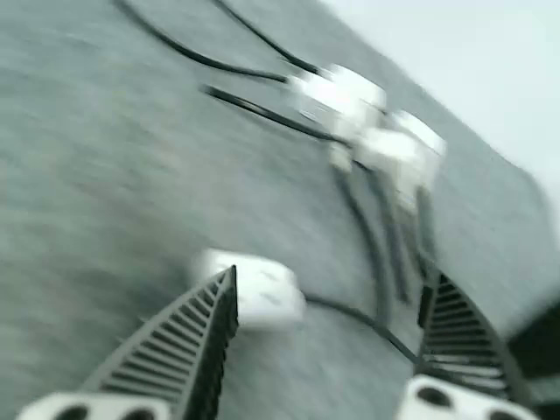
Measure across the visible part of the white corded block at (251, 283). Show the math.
Actual size ≈ 3.5 cm
Edge pixels: (245, 327), (256, 256)
Apparent size = √((256 − 245)² + (327 − 256)²) = 72 px
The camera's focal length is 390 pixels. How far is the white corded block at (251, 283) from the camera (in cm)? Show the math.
Distance = focal length × actual size ÷ apparent size = 390 × 3.5 ÷ 72 = 19.0 cm
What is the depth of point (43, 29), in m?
0.196
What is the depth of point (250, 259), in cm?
19.5
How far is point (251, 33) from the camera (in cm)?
31.5
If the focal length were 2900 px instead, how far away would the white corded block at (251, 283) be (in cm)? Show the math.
Distance = focal length × actual size ÷ apparent size = 2900 × 3.5 ÷ 72 = 141.0 cm
